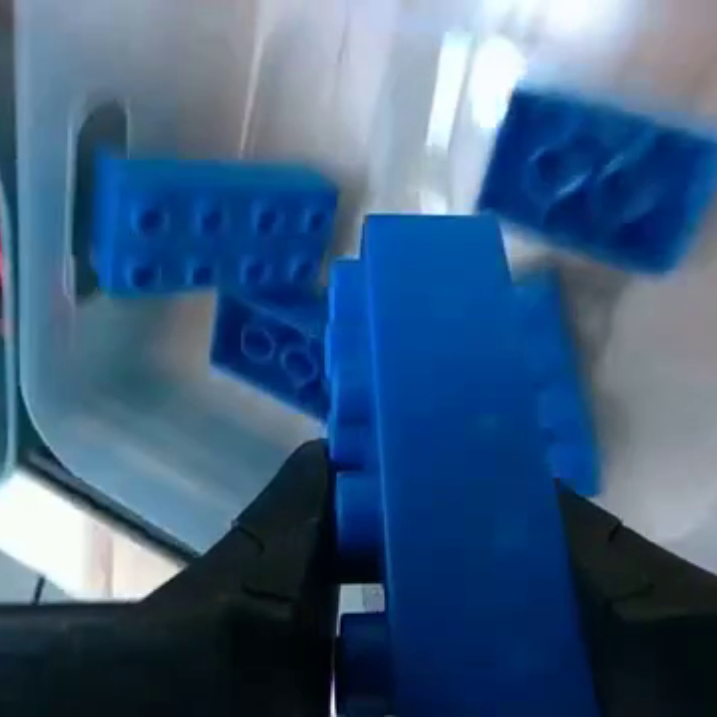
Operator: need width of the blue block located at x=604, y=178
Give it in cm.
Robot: 3.4
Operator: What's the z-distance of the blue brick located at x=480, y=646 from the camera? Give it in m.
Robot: 0.061
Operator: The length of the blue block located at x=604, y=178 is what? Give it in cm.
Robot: 5.1
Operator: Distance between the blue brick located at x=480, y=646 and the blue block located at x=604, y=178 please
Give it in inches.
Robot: 5.0
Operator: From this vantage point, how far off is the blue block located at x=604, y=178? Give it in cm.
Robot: 15.4
